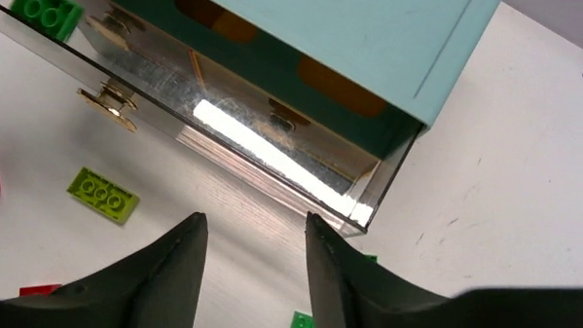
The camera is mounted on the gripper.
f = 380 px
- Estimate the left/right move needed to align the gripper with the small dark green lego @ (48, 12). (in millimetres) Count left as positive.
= 145
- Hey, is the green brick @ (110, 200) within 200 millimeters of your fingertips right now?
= no
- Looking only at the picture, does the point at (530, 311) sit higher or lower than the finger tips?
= lower
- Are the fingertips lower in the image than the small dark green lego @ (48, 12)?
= yes
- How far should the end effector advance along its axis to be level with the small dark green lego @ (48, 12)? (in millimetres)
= 165
